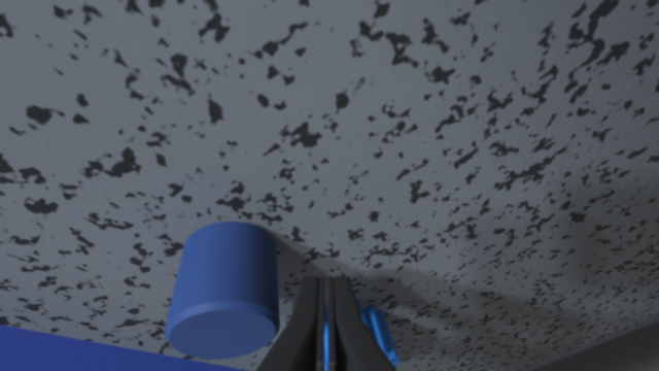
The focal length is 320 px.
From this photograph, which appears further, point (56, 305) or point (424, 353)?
point (424, 353)

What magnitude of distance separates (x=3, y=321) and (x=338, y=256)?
0.13 meters

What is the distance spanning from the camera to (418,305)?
16.5 cm

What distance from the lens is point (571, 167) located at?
11.7 cm

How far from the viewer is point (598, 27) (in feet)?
0.28

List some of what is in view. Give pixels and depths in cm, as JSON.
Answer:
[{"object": "cylinder", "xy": [224, 293], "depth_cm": 8.4}]

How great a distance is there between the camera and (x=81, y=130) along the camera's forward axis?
3.08 inches

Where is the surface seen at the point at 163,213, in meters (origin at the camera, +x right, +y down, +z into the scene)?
(-0.051, 0.009, 0.099)

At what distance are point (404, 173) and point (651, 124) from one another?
0.287 ft

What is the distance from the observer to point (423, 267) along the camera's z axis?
0.14 metres

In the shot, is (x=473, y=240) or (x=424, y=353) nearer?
(x=473, y=240)

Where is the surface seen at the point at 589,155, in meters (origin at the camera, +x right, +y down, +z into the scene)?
(0.093, -0.011, 0.114)

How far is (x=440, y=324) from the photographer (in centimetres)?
18.3

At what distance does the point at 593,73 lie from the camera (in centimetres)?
9.3

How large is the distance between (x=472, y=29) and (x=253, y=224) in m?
0.09

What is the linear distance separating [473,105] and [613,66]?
1.64 inches

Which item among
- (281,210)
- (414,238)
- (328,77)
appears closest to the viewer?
(328,77)

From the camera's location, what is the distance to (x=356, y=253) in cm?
12.8
